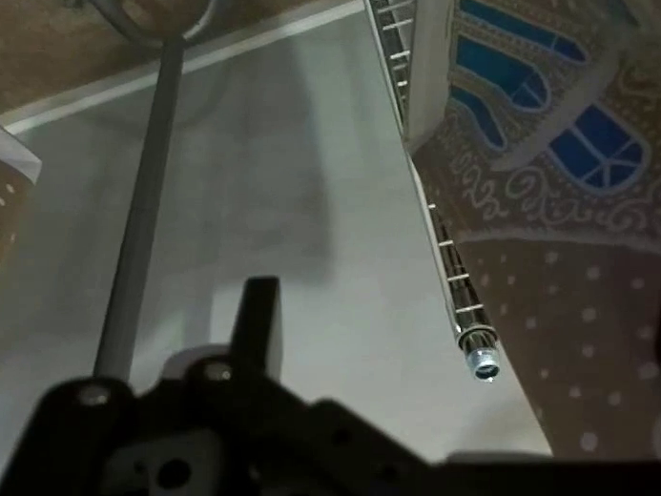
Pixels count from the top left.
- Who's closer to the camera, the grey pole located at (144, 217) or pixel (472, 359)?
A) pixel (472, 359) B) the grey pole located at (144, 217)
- A
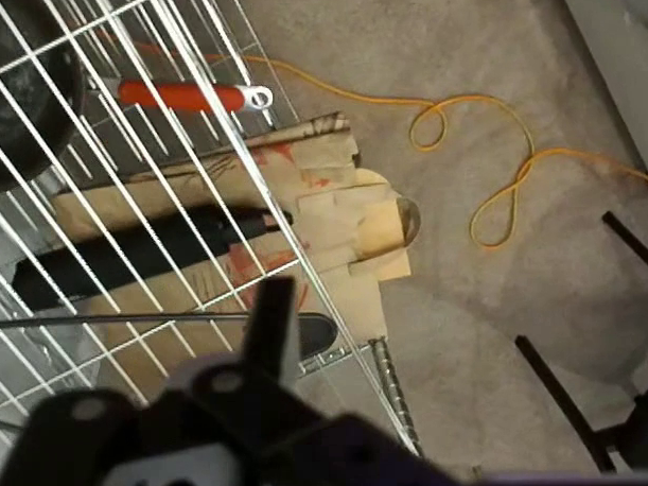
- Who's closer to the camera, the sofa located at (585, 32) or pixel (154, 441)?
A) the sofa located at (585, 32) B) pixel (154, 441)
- B
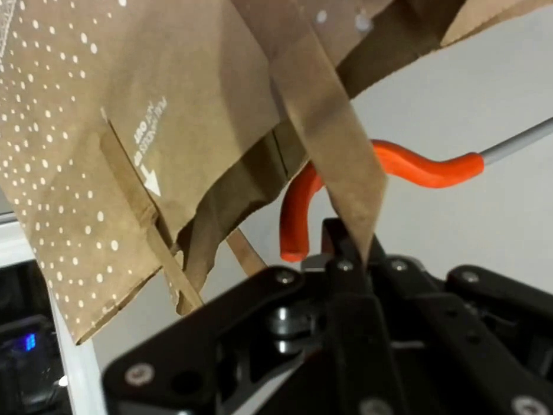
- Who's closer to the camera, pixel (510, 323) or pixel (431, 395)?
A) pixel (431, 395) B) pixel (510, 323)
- A
